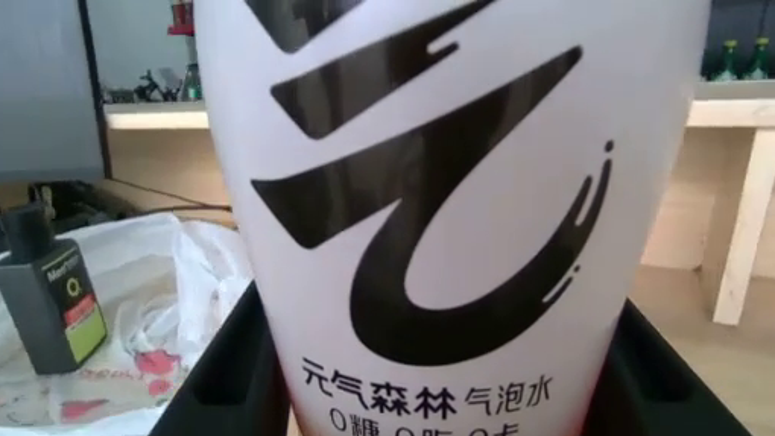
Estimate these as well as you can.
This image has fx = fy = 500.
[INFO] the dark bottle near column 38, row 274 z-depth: 14.8 in
